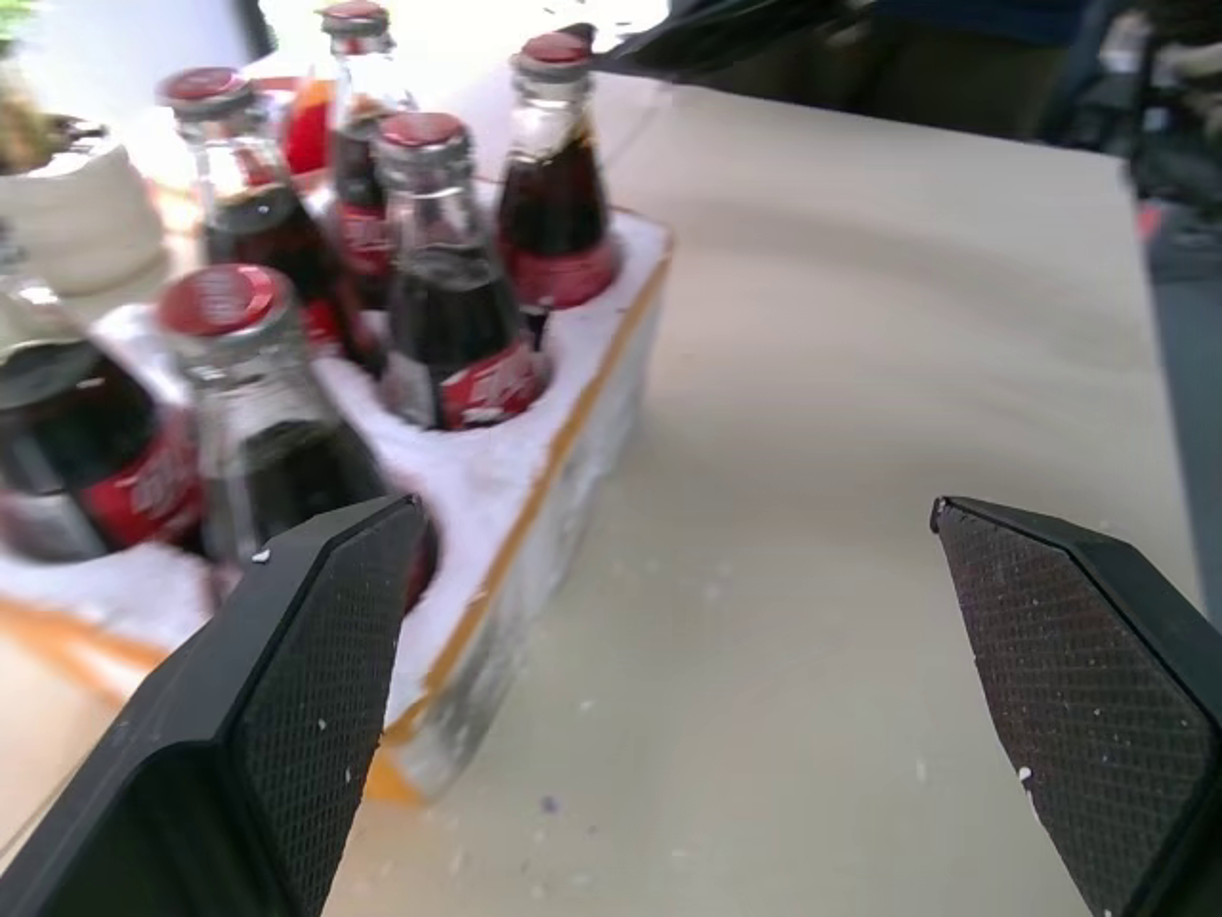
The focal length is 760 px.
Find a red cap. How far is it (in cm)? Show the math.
Position in the image: (218, 300)
Edges: (161, 299), (279, 299)
Span in pixels = 279 - 161 = 118 px
Physical span: about 2.4 cm
Distance from the camera = focal length * physical span / span in pixels = 760 * 2.4 / 118 = 15.5 cm
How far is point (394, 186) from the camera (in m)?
0.219
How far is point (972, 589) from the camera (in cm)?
9.4
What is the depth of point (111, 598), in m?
0.206
